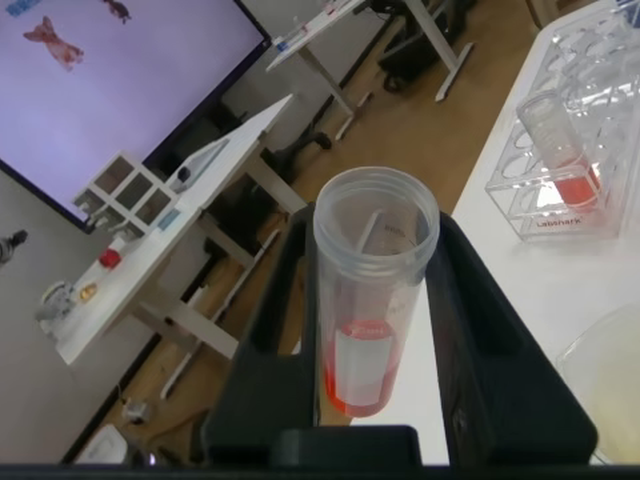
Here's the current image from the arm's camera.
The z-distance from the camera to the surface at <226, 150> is 71.4 in.
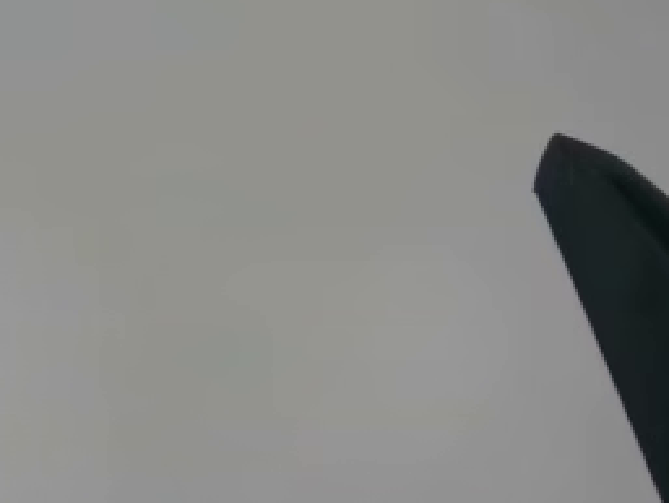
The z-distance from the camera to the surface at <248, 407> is 10.2 in.
